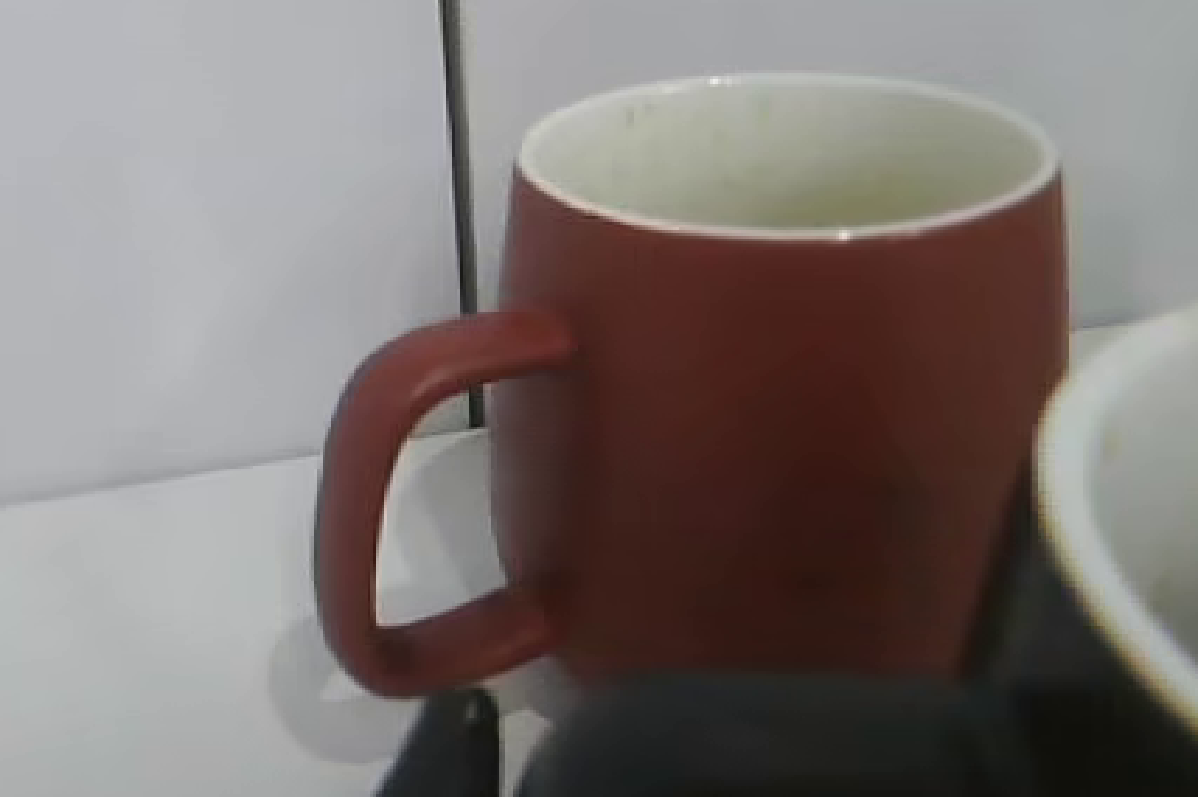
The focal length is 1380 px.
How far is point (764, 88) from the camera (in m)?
0.238
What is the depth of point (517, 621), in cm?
20.9
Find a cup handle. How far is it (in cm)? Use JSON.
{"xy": [495, 632], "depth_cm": 20.7}
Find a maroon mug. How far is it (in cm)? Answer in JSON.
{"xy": [770, 346], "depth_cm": 17.7}
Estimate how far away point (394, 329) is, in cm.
29.3
